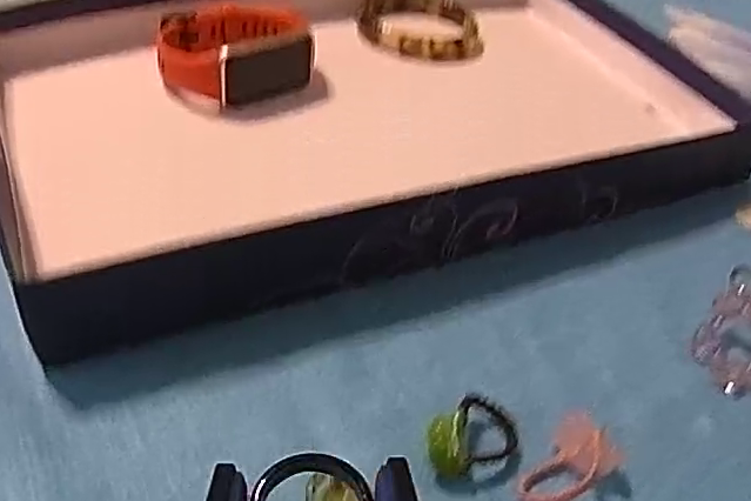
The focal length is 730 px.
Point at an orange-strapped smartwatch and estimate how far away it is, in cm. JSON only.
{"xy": [229, 53], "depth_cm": 26.5}
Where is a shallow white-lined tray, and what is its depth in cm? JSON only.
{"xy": [125, 169], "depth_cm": 25.2}
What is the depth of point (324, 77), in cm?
30.5
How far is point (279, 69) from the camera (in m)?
0.282
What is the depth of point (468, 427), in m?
0.180
